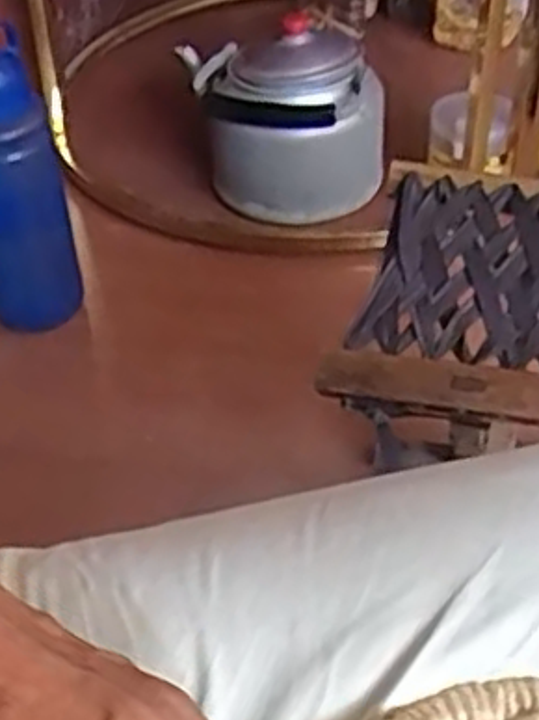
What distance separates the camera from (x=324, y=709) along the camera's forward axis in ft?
1.07

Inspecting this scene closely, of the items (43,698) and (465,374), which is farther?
(465,374)

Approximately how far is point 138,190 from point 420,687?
1.09 m

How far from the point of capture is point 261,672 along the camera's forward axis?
1.093 feet

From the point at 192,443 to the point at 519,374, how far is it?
0.52 m

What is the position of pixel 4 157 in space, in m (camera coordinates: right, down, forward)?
(-0.254, -0.194, 1.015)

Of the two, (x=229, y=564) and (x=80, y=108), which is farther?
(x=80, y=108)

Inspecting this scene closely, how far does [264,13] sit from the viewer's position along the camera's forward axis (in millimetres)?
1735

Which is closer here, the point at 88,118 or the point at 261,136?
the point at 261,136

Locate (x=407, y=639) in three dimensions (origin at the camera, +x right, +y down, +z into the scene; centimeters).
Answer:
(4.2, 8.5, 33.0)

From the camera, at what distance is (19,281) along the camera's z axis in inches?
44.10

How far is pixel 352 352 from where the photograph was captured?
65.7 centimetres

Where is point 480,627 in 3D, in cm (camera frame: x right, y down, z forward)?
(6.3, 8.0, 32.9)

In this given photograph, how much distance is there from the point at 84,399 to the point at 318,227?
0.34 meters

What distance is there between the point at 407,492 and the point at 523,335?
0.33m

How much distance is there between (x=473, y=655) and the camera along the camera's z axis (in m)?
0.33

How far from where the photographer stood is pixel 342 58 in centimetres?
121.0

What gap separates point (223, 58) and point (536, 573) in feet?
3.42

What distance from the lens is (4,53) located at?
1.00 m

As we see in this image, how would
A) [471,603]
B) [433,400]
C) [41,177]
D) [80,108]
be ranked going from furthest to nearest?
[80,108] → [41,177] → [433,400] → [471,603]

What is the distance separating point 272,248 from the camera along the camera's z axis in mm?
1284

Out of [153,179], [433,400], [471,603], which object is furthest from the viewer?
[153,179]

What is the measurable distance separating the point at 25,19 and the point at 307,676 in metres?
1.16
